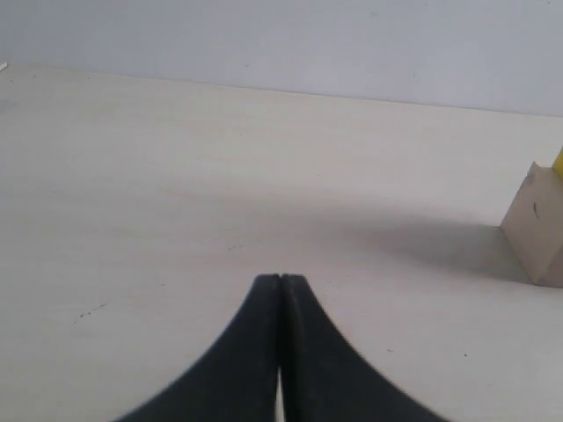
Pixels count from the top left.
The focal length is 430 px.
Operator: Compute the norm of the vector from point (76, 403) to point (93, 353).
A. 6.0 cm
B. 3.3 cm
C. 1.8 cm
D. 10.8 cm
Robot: B. 3.3 cm
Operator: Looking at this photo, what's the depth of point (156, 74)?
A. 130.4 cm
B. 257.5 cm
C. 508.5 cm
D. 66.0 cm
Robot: D. 66.0 cm
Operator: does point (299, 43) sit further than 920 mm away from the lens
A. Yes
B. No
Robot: B. No
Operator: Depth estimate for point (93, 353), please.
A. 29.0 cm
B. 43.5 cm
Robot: A. 29.0 cm
